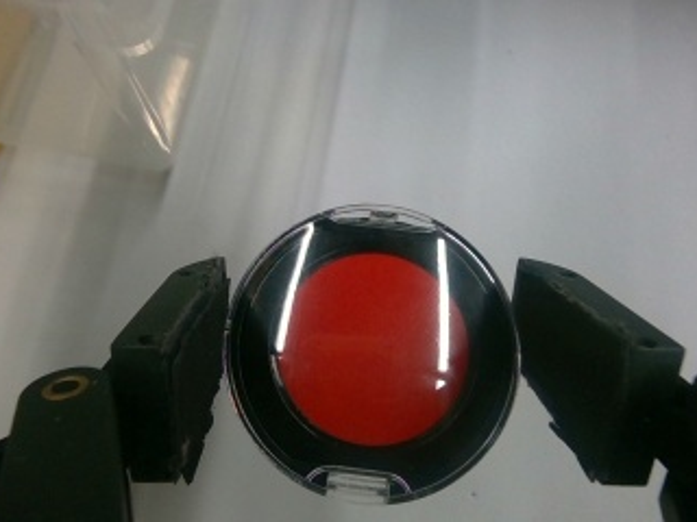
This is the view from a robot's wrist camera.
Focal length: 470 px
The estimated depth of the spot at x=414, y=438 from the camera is 0.082 m.
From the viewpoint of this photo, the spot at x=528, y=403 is 0.179 m away.
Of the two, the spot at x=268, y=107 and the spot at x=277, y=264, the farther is the spot at x=268, y=107.
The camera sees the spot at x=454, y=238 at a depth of 0.091 m.
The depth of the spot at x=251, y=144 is 0.201 m.
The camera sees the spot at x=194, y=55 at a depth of 0.210 m.
